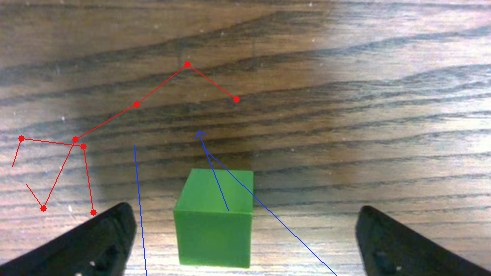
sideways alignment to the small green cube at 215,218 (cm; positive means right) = -0.9
